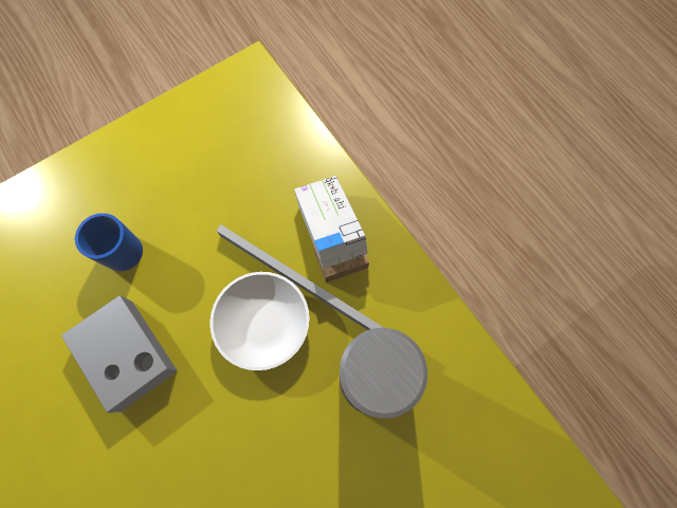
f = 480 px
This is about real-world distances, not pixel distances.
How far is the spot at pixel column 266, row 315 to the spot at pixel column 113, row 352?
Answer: 6.1 inches
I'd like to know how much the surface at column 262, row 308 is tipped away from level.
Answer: 0 deg
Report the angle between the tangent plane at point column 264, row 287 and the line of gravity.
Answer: 44 deg
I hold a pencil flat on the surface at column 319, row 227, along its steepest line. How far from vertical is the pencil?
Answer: 69 deg
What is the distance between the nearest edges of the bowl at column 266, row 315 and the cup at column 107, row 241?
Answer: 4.2 inches
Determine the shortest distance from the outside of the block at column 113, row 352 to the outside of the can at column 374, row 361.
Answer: 6.7 inches
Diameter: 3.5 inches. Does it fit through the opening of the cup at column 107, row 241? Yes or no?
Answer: no
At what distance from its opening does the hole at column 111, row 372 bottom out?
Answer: 0.9 inches
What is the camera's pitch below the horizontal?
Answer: 73 deg
